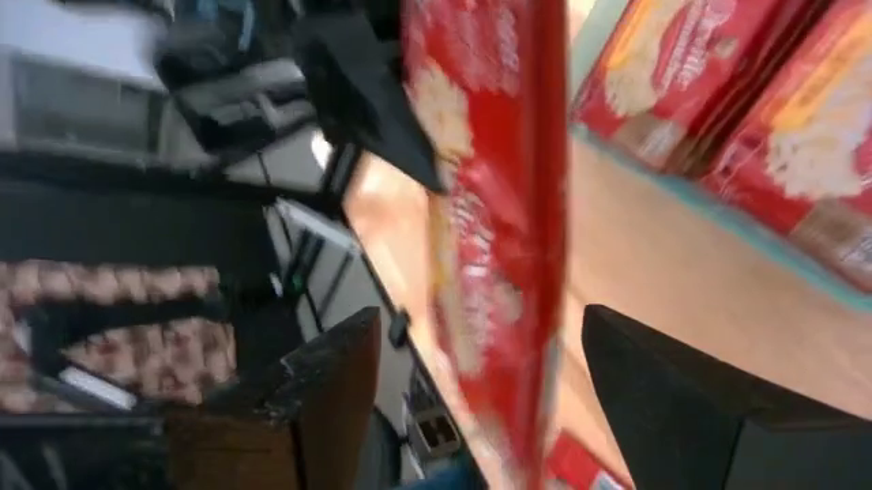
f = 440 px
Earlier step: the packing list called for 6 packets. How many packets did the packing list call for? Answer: The packing list called for 6 packets.
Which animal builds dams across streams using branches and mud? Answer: Beavers build dams across streams using branches and mud.
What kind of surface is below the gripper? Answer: A plain tan tabletop
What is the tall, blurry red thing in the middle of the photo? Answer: It looks like a red food packet with a pale yellow picture on it.
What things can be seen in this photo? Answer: There are several red food packets, a tan surface, black gripper fingers and some black equipment.
